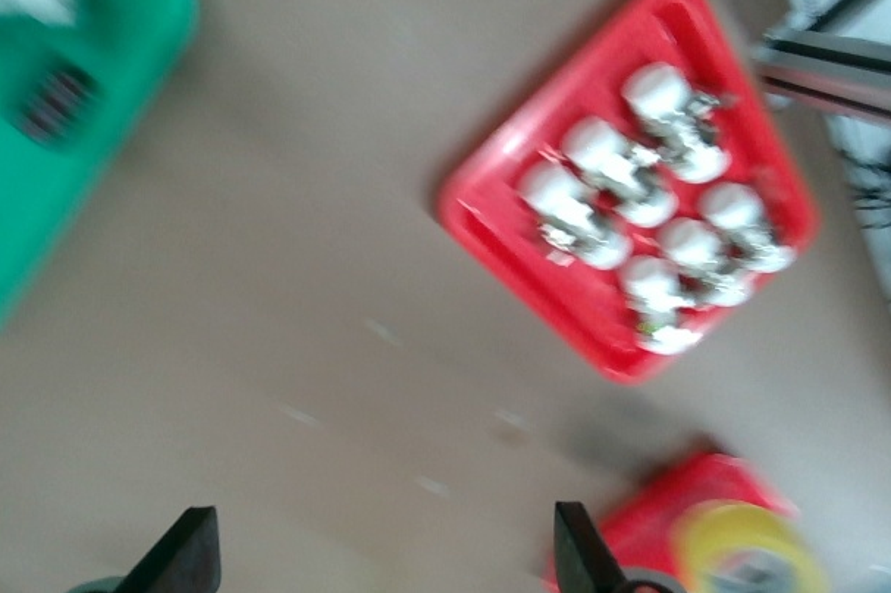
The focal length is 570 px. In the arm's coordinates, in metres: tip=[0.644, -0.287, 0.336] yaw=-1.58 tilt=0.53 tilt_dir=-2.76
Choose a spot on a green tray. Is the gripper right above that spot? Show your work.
Green tray: at (18, 190)
Going straight down, the gripper lands at: (313, 150)
Gap right in the image ~ -0.212 m
Gap up in the image ~ -0.008 m
Image right, in the arm's axes = (cos(yaw), sin(yaw)) = (cos(-1.58), sin(-1.58)) = (-0.009, -1.000)
Image up, in the arm's axes = (-sin(yaw), cos(yaw)) = (1.000, -0.009)
Move = gap right * image right + gap up * image up = -0.212 * (-0.009, -1.000) + (-0.008) * (1.000, -0.009) = (-0.006, 0.212) m
Goal = tip + move = (0.644, -0.287) + (-0.006, 0.212) = (0.638, -0.075) m
Distance to move = sqrt((-0.006)**2 + 0.212**2) = 0.212 m
Lined up (within 0.02 m)? 0.212 >= 0.02, so no
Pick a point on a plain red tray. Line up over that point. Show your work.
Plain red tray: at (667, 25)
Going straight down, the gripper lands at: (313, 150)
Gap right in the image ~ 0.282 m
Gap up in the image ~ 0.078 m
Image right, in the arm's axes = (cos(yaw), sin(yaw)) = (cos(-1.58), sin(-1.58)) = (-0.009, -1.000)
Image up, in the arm's axes = (-sin(yaw), cos(yaw)) = (1.000, -0.009)
Move = gap right * image right + gap up * image up = 0.282 * (-0.009, -1.000) + 0.078 * (1.000, -0.009) = (0.075, -0.283) m
Goal = tip + move = (0.644, -0.287) + (0.075, -0.283) = (0.719, -0.570) m
Distance to move = sqrt(0.075**2 + (-0.283)**2) = 0.293 m
Lined up before the move (within 0.02 m)? 0.293 >= 0.02, so no
